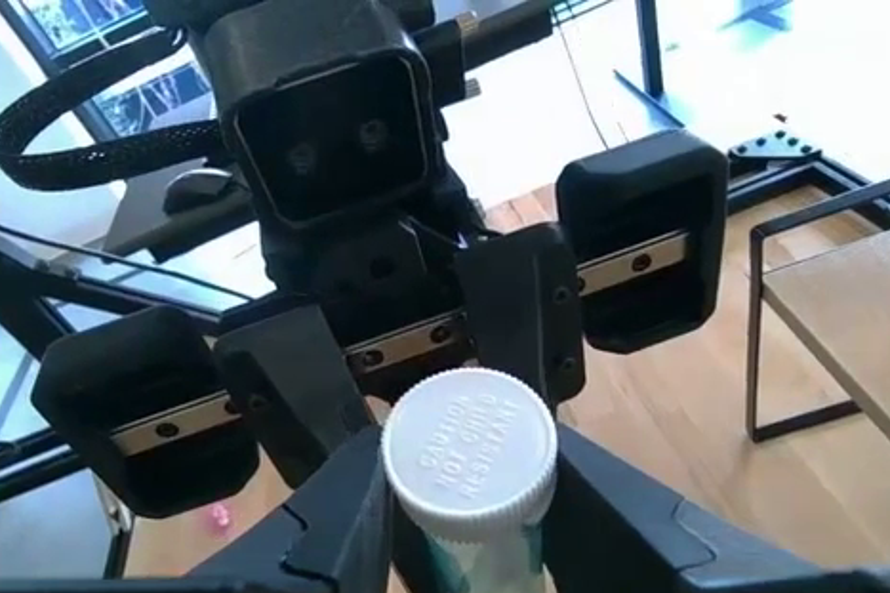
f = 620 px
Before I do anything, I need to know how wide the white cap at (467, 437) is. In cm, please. My estimate is 2.5cm.
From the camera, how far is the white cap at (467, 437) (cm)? It's roughly 9.1cm from the lens.
